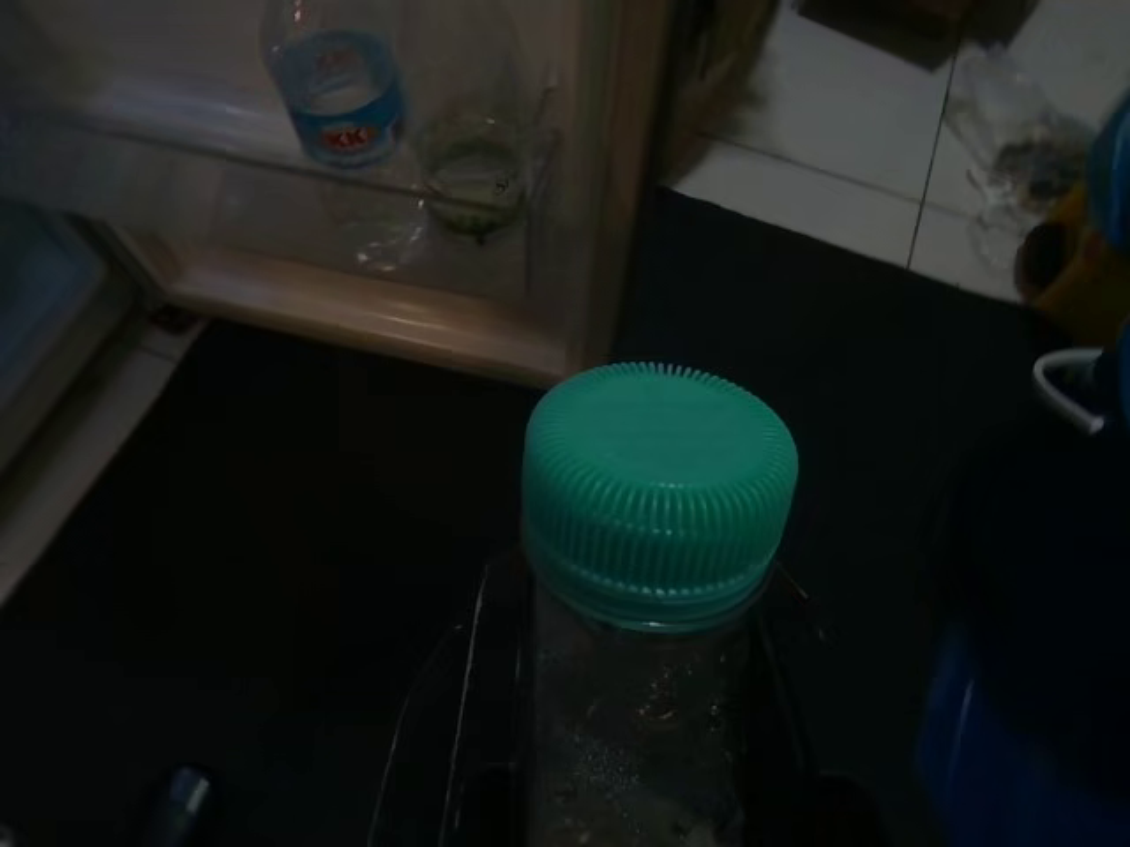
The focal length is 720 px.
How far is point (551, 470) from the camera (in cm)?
7.0
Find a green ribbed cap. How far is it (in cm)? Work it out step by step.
Pixel: (661, 468)
Endpoints: (523, 484), (788, 511)
Apparent span = √((788 − 523)² + (511 − 484)²) = 266 px
Real span ≈ 2.7 cm
Depth = focal length × real span / apparent span = 720 × 2.7 / 266 = 7.3 cm
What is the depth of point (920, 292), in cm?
89.1
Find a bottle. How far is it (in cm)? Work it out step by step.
Pixel: (327, 48)
Endpoints: (276, 83), (399, 83)
Apparent span = 399 − 276 = 123 px
Real span ≈ 5.7 cm
Depth = focal length × real span / apparent span = 720 × 5.7 / 123 = 33.4 cm
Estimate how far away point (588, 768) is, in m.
0.081
